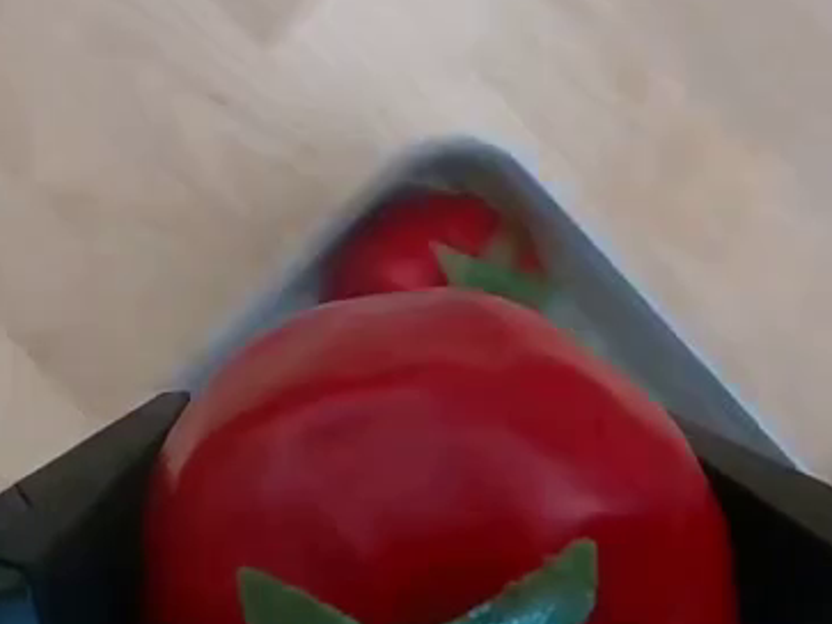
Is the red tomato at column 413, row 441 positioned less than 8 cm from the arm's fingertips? yes
